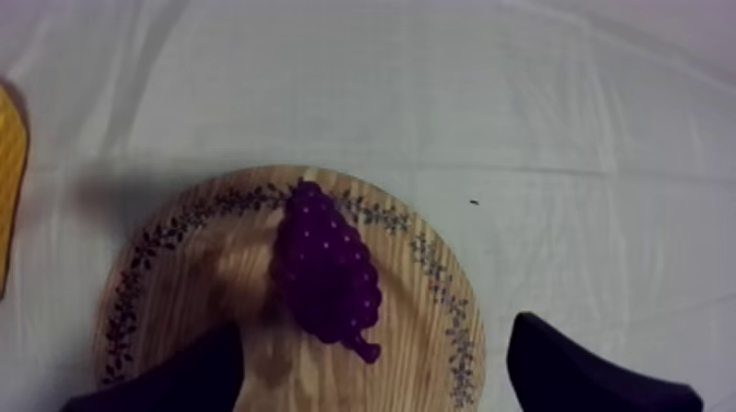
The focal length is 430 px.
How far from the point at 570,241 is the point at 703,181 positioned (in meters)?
0.310

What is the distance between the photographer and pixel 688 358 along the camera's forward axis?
16.98 inches

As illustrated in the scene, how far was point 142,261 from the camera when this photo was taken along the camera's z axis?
1.039 ft

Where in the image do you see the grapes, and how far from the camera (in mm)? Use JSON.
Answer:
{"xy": [325, 269], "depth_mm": 347}

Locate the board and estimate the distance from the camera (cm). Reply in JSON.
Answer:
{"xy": [163, 286], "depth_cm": 32.0}

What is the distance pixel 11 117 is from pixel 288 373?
346mm

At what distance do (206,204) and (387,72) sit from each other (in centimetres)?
21.4

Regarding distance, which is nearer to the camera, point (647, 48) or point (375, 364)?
point (375, 364)

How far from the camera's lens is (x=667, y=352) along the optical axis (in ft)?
1.387

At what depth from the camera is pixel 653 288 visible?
16.93 inches

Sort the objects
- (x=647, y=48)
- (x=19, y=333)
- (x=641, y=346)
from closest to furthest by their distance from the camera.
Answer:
(x=19, y=333) → (x=641, y=346) → (x=647, y=48)

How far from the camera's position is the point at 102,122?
0.336 metres

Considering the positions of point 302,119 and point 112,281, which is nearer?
point 112,281

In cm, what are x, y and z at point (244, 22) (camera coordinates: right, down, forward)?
(-12.6, -19.2, 39.3)

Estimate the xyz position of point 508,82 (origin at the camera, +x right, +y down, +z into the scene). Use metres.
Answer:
(0.154, -0.139, 0.431)

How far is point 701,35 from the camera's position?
54.0 centimetres

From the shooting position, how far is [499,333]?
377 mm

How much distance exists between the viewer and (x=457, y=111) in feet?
1.352

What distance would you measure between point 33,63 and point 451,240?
0.464 m
